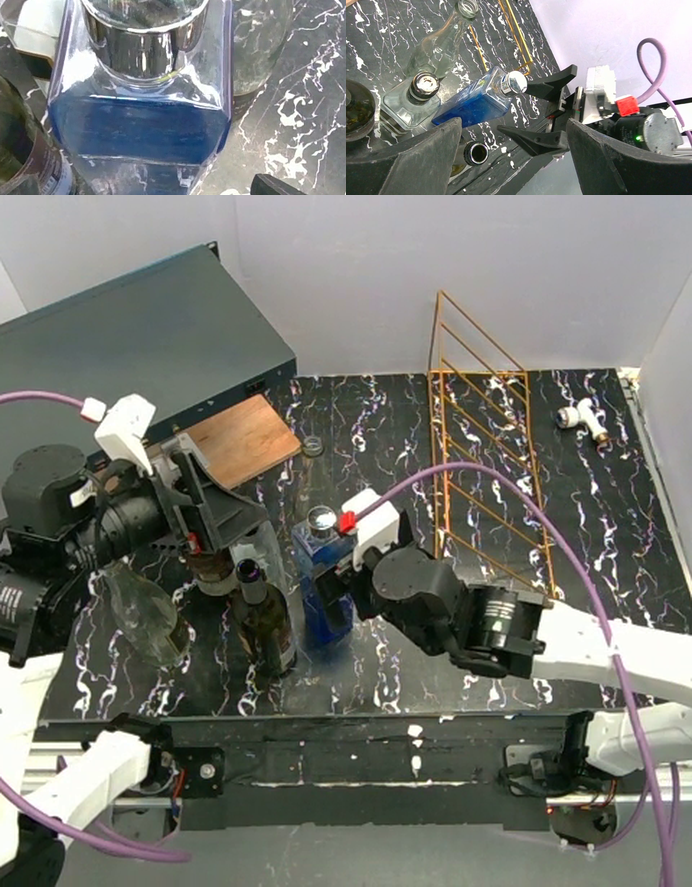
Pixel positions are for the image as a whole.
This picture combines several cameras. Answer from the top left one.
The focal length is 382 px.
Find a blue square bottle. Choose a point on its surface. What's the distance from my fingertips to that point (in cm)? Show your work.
Where the fingertips would meet: pixel (144, 182), depth ≈ 14.9 cm
Blue square bottle: pixel (145, 95), depth ≈ 11.5 cm
Ahead = object depth - fingertip depth = 11.5 - 14.9 = -3.4 cm
Right of the fingertips ≈ 0.1 cm
Down from the fingertips ≈ -3.1 cm
Total distance = sqrt(ahead^2 + right^2 + down^2) = sqrt((-3.4)^2 + 0.1^2 + (-3.1)^2) = 4.6 cm
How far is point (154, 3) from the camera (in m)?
0.091
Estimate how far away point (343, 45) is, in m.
0.446
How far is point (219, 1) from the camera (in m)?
0.131
